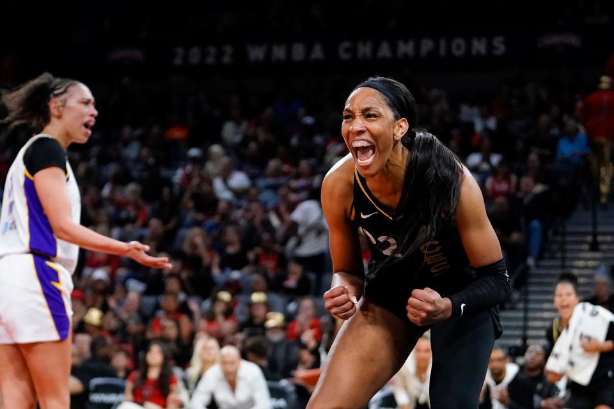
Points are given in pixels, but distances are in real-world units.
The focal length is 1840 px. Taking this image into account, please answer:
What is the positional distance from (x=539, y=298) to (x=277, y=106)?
10.6 meters

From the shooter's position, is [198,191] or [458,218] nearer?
[458,218]

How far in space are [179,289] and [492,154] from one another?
17.1ft

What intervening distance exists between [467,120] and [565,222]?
4.79 m

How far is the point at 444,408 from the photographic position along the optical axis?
7328mm

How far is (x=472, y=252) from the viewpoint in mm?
7406

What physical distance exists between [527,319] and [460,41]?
10880 millimetres

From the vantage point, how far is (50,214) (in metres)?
8.37

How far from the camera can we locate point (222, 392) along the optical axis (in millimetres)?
17281

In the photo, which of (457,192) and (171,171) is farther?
(171,171)

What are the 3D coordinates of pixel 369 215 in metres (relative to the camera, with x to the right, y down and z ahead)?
(0.26, 0.04, 7.57)

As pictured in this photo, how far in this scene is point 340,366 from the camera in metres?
7.48

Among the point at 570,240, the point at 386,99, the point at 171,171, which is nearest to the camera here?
the point at 386,99

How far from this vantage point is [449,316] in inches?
276

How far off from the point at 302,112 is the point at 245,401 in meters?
14.5

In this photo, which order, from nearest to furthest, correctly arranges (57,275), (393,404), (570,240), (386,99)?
(386,99)
(57,275)
(393,404)
(570,240)

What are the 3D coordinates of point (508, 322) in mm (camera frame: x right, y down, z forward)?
(2409, 1413, 22000)

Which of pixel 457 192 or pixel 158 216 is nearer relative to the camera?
pixel 457 192

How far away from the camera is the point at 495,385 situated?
1655 centimetres

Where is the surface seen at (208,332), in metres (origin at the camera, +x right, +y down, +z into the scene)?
(-1.10, 1.44, 20.64)

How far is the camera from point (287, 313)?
21891 mm

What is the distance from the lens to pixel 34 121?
8.98 meters

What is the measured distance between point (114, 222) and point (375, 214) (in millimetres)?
20255
